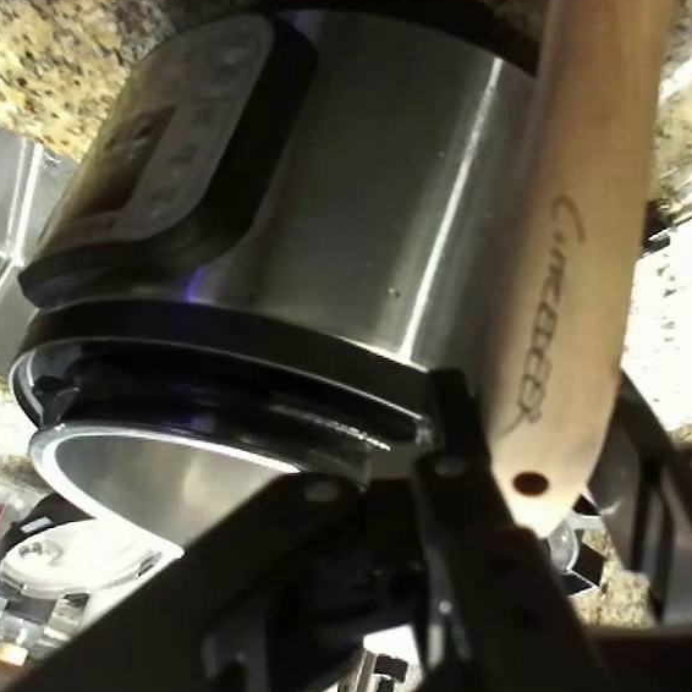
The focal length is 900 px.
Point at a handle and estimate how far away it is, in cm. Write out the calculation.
Position in the image: (548, 391)
Edges: (524, 205), (642, 225)
Span in the image = √((642 - 524)² + (225 - 205)²) = 120 px
Actual span ≈ 2.0 cm
Distance from the camera = focal length × actual span / span in the image = 900 × 2.0 / 120 = 15.0 cm
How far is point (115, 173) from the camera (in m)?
0.313
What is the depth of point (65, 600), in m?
1.462
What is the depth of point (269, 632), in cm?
10.5
